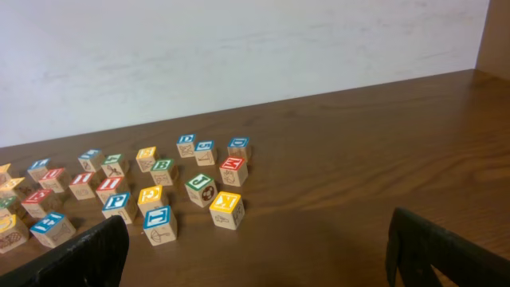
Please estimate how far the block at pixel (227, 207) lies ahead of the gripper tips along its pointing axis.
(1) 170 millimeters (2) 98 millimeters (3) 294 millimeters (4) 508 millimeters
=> (1)
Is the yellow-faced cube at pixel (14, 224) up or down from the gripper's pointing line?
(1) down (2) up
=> (1)
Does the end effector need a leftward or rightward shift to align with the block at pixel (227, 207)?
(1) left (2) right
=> (1)
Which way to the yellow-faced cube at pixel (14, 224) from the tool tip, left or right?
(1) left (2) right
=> (1)
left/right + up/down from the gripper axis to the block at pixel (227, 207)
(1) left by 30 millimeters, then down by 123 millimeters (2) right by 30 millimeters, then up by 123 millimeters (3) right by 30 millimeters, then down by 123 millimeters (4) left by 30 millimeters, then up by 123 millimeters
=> (1)
